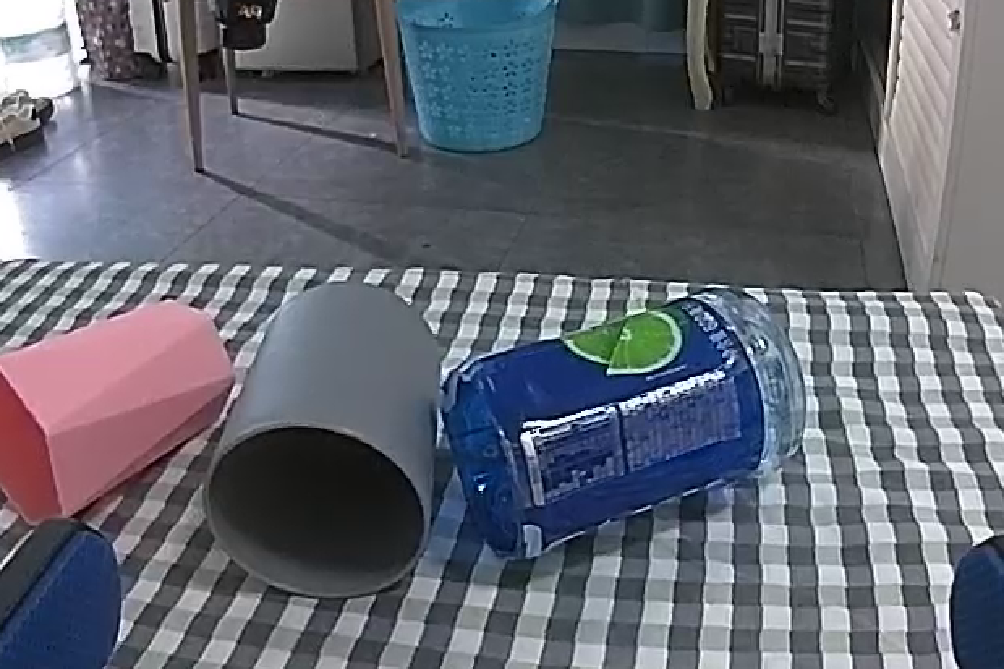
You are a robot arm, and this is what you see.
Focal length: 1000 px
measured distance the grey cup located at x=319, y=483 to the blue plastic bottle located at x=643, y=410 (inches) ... 5
